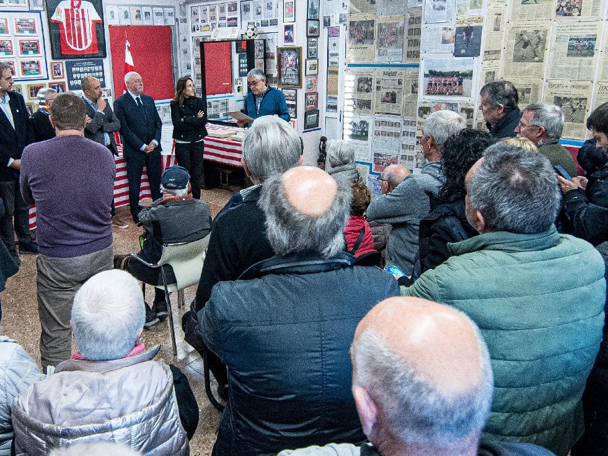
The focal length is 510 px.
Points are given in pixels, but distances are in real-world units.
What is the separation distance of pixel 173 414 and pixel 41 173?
1.68 metres

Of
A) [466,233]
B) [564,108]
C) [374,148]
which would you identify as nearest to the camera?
[466,233]

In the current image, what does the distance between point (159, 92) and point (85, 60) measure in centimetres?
170

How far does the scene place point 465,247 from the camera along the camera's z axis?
4.84ft

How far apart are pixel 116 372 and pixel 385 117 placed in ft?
12.4

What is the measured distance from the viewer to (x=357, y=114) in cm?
474

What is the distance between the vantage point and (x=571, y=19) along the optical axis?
3.64m

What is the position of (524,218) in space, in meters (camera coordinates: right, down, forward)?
(0.56, -0.03, 1.40)

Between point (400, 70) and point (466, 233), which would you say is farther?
point (400, 70)

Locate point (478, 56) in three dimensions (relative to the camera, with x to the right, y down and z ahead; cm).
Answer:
(124, -125, 382)

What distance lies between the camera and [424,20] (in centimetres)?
400

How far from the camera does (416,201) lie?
2.53 metres

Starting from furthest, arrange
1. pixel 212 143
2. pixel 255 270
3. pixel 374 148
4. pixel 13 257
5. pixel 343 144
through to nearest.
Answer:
pixel 212 143 > pixel 374 148 > pixel 343 144 > pixel 13 257 > pixel 255 270

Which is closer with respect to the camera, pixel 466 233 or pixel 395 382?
pixel 395 382

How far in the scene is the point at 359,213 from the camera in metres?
2.66

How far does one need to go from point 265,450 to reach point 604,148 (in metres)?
2.15

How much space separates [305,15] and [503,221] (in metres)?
7.09

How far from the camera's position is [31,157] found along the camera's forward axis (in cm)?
247

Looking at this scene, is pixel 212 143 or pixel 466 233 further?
pixel 212 143

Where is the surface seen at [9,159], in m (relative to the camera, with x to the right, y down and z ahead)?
(-2.64, -0.61, 4.22)

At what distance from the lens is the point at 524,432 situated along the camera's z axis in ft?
4.80

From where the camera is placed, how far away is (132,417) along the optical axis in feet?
3.95

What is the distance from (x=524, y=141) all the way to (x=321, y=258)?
1.39 metres
